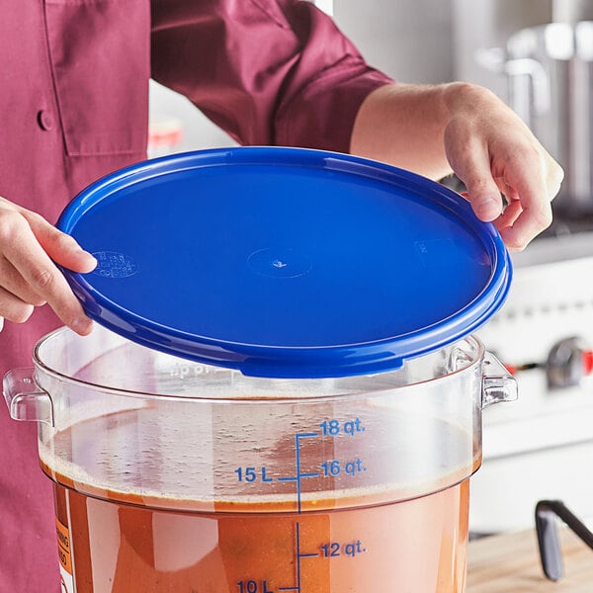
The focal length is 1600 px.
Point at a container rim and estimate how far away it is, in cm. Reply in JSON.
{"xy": [254, 398], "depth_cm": 118.8}
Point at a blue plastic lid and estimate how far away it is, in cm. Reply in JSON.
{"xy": [284, 262], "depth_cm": 112.9}
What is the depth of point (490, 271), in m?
1.15
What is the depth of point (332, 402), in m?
1.11
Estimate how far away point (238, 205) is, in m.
1.19
